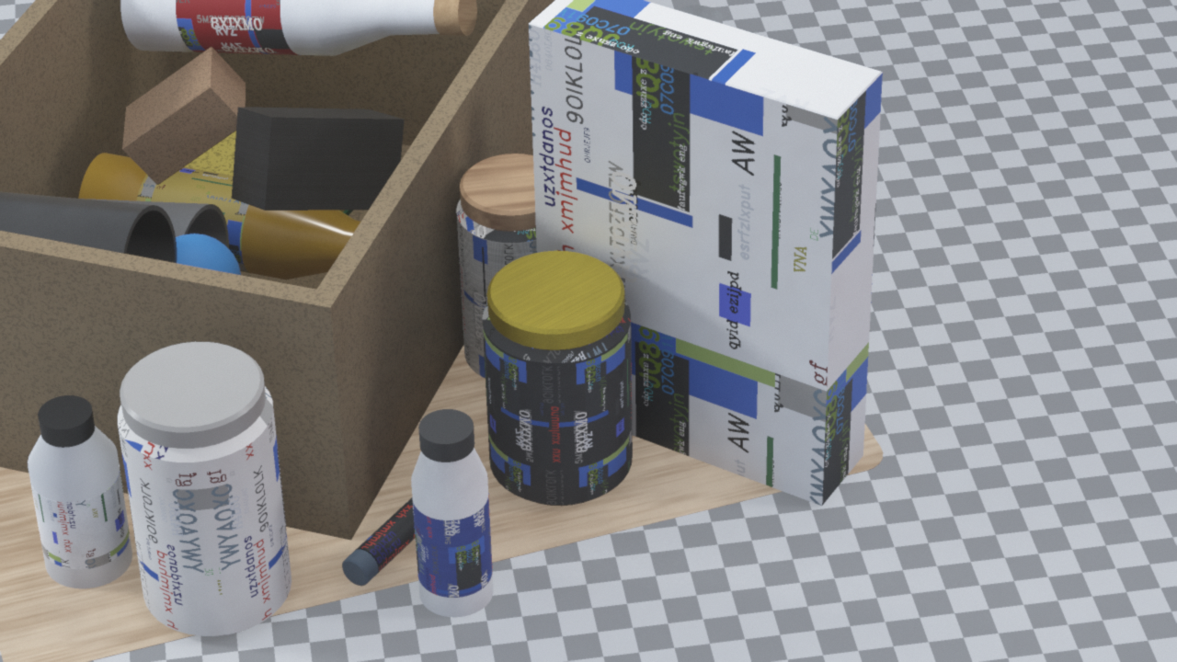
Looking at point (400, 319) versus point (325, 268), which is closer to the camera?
point (400, 319)

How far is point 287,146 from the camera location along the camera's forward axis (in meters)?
1.831

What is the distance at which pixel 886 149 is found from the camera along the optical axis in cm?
203.0

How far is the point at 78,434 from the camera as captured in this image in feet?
5.382

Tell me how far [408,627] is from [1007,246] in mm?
514

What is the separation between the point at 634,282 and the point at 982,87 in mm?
469

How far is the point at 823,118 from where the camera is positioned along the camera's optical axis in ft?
5.170

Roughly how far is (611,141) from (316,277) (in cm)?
32.4

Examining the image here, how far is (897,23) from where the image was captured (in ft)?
7.079

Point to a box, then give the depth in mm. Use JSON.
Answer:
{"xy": [718, 226], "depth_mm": 1660}

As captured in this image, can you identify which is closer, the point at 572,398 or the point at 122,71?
the point at 572,398

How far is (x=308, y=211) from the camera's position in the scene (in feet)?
6.187

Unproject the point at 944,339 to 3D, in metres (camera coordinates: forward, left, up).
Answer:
(1.862, -0.224, -0.005)

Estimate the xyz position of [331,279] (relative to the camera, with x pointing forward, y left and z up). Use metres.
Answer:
(1.639, 0.142, 0.029)

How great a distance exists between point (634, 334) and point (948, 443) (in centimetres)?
20.4

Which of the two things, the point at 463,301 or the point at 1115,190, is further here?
the point at 1115,190

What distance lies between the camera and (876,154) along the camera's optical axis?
163.8 cm

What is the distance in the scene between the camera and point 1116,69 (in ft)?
6.903

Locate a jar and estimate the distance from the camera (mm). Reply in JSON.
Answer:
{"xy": [558, 378], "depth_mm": 1677}
